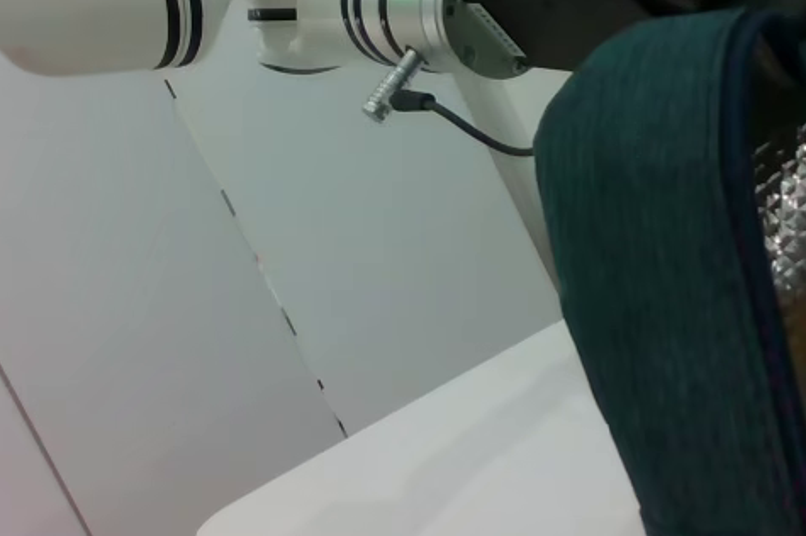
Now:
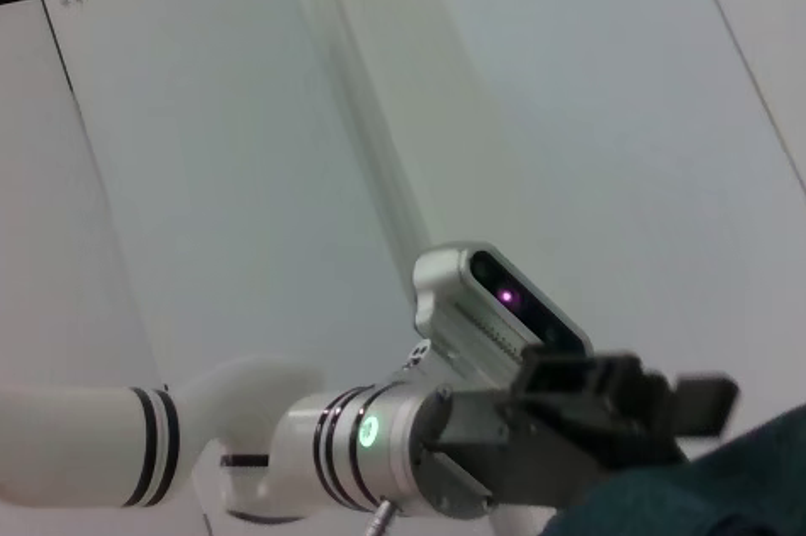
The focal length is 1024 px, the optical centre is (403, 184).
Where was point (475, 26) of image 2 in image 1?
out of view
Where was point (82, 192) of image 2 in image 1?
out of view
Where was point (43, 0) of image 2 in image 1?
out of view
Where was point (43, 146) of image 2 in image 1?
out of view
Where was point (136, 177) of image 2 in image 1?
out of view
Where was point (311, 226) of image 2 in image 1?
out of view
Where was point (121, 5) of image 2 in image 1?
out of view
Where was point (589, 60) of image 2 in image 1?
out of view
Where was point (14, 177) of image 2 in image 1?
out of view
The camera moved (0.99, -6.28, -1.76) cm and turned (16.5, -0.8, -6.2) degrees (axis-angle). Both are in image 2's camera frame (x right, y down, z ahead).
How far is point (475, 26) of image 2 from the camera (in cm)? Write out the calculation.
In image 1: out of view, so can't triangulate
Depth: about 106.8 cm
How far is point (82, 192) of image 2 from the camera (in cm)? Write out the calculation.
In image 1: out of view, so can't triangulate
Depth: about 145.6 cm
